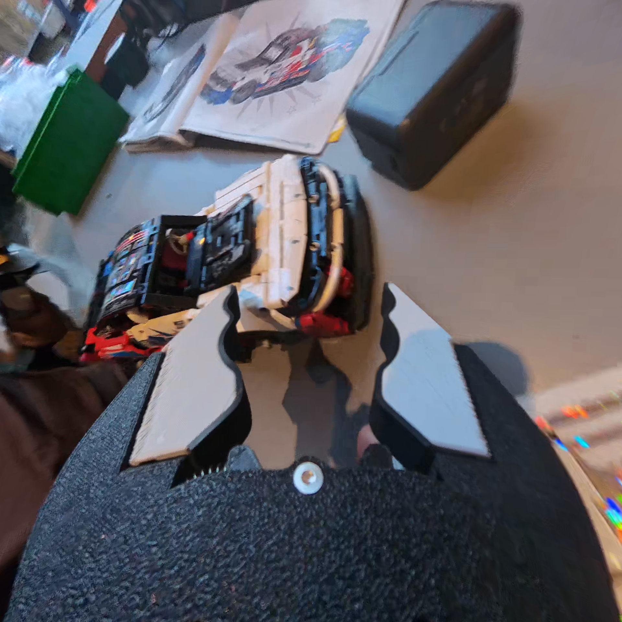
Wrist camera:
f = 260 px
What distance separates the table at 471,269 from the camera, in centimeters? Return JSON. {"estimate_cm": 14.2}
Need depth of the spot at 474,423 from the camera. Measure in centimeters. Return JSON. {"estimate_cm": 6.6}
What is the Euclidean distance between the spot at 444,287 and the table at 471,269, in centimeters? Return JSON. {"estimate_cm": 1.6}
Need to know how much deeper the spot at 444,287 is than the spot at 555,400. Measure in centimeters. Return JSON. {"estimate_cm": 3.7}
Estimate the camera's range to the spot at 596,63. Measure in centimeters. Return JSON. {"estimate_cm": 13.5}
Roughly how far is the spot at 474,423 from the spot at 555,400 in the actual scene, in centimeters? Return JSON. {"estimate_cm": 7.6}
